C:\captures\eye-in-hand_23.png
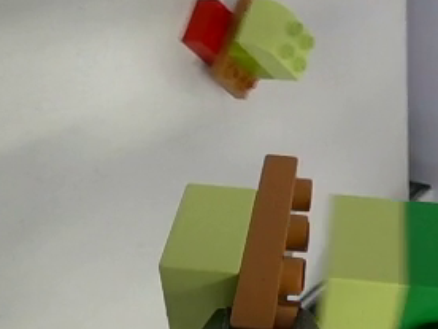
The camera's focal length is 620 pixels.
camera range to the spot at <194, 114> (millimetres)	437
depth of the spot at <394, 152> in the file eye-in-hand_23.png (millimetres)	687
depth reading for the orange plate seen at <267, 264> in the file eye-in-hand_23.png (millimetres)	139
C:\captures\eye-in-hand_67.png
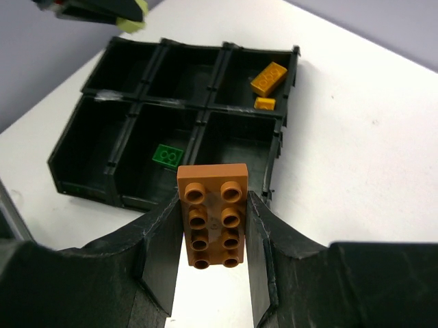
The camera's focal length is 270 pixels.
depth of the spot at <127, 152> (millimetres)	426
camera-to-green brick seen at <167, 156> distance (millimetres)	461
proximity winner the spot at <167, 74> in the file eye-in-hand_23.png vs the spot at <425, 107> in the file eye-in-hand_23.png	spot at <167, 74> in the file eye-in-hand_23.png
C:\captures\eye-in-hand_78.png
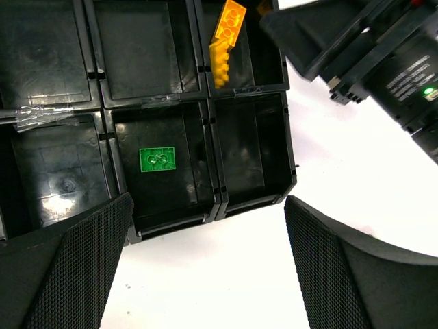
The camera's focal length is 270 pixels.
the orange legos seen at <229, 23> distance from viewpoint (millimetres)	399
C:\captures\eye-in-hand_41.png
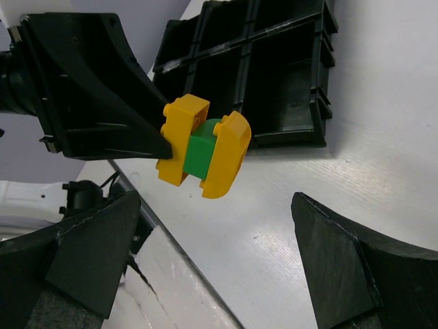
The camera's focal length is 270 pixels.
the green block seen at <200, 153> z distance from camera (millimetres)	184
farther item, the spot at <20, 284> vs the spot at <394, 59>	spot at <394, 59>
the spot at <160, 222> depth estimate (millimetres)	556
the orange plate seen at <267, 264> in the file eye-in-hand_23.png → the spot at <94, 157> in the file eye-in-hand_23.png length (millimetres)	255
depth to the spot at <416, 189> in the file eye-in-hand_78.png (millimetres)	600
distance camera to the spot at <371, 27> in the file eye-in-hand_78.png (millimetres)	194
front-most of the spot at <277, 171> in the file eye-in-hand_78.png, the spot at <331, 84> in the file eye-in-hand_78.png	spot at <331, 84> in the file eye-in-hand_78.png
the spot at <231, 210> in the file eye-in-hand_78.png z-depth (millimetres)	393
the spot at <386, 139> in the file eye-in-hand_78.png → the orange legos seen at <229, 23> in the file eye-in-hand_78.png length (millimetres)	404
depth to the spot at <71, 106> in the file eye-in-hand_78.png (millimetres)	270
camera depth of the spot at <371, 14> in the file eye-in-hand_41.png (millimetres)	407
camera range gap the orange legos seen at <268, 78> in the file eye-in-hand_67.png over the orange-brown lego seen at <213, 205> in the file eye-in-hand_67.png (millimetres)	358
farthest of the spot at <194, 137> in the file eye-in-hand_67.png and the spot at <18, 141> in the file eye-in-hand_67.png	spot at <18, 141> in the file eye-in-hand_67.png
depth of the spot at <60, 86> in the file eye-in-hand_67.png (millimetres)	615
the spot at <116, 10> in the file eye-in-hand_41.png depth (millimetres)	671
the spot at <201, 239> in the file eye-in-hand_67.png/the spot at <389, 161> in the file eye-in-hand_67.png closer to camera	spot at <201, 239> in the file eye-in-hand_67.png
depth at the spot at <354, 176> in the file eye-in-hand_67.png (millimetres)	412
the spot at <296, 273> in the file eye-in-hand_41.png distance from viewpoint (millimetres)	361
